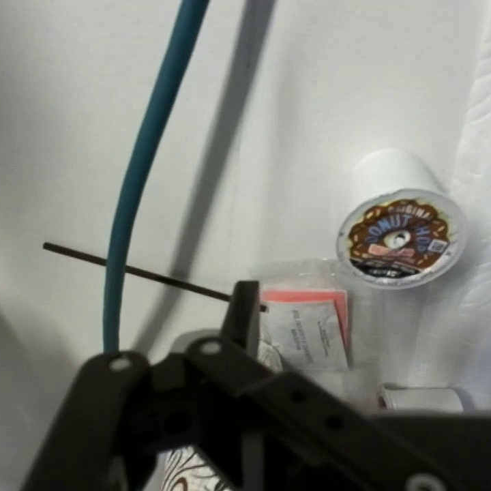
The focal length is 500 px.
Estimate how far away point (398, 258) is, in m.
0.202
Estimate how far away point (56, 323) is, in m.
0.297
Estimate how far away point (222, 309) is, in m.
0.283
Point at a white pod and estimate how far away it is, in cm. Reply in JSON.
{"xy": [399, 247], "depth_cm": 19.9}
